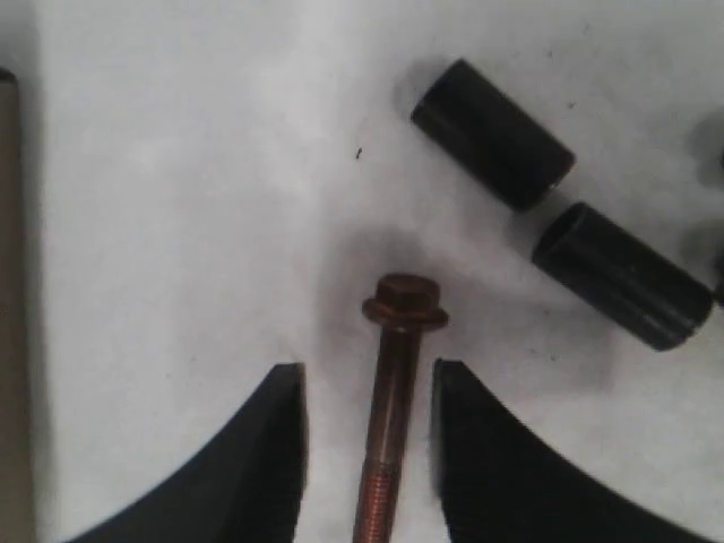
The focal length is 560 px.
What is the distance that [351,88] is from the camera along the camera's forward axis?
0.493ft

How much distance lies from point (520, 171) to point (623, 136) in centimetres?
3.3

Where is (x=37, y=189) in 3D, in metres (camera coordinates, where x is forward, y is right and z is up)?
(0.160, -0.092, 0.016)

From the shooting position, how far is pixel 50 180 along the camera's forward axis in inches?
6.29

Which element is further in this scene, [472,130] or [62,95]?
[62,95]

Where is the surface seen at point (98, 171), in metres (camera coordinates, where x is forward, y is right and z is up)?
(0.158, -0.074, 0.021)

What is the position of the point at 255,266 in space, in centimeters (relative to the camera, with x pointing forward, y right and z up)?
(15.5, -3.0, -0.5)

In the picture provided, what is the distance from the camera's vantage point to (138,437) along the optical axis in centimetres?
16.1

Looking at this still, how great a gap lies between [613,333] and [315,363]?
0.262 ft

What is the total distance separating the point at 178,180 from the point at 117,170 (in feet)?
0.058

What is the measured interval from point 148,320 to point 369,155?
0.078m

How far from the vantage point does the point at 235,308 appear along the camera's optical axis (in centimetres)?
15.6

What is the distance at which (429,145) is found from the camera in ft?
0.486

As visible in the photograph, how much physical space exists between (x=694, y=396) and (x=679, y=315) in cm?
3.1

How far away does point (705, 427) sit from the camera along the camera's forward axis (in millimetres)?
145

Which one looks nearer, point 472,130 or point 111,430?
point 472,130

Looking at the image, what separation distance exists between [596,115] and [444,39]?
0.145 ft

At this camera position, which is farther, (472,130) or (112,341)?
(112,341)

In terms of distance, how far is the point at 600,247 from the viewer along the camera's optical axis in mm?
130

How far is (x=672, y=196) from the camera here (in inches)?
5.65

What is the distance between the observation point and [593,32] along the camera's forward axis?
144 mm
